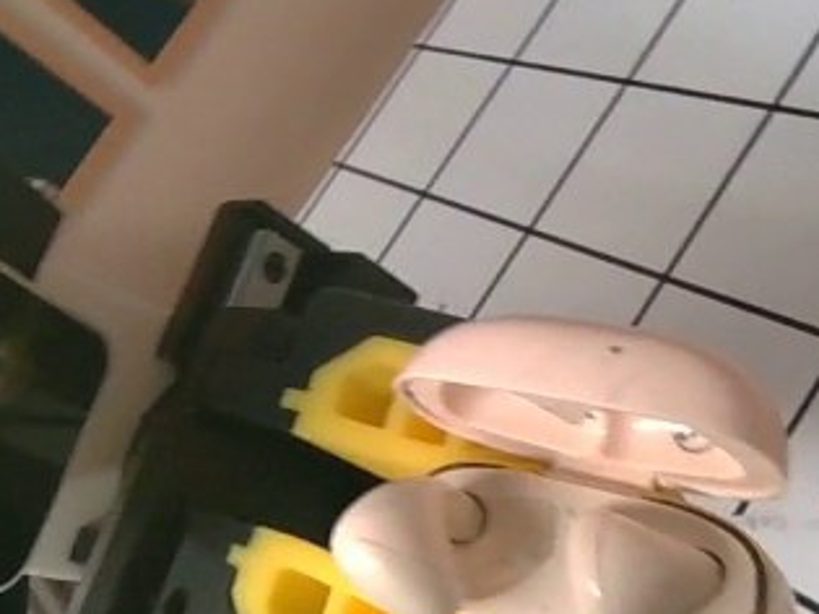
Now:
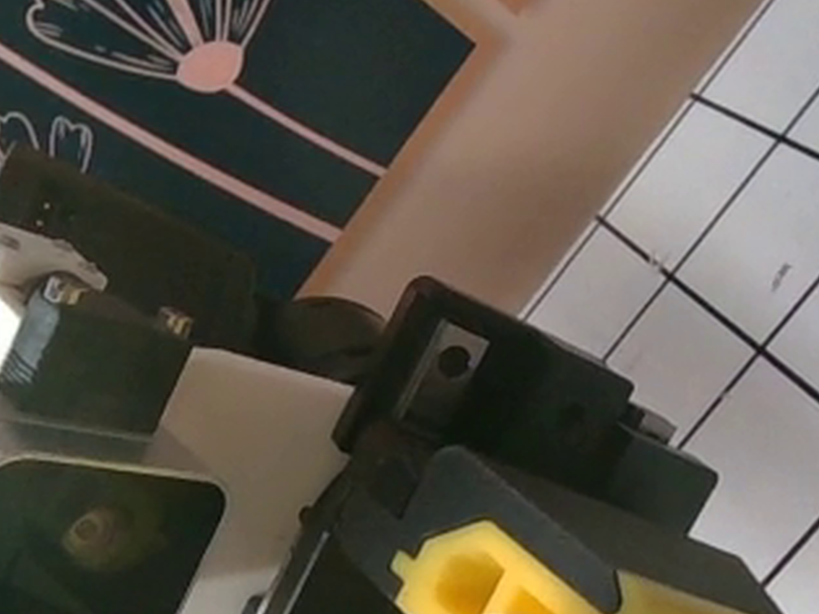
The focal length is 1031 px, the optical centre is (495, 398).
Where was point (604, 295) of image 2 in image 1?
hidden
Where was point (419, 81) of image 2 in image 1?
[53, 154]
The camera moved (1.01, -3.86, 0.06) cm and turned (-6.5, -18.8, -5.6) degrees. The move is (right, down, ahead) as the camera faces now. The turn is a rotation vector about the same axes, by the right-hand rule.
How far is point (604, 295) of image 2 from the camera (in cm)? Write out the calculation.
Same point in image 1: hidden, so can't triangulate
Estimated depth ≈ 65.1 cm
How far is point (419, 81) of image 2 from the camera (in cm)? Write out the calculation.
Same point in image 1: (53, 154)
Lens distortion: small
Corrected for the turn = (53, 154) rotated by (6.5, 18.8, 5.6) degrees = (437, 25)
Disparity in y = 25 − 81 = -56 px
Pixels from centre = 25 − 398 = -373 px
Depth = (focal length × move down − pixels from centre × move ahead) / disparity = (1031 × (-3.86) − (-373) × 0.06) / (-56) = (-3979.66 − (-22.38)) / (-56) = -3957.28 / (-56) = 70.7 cm
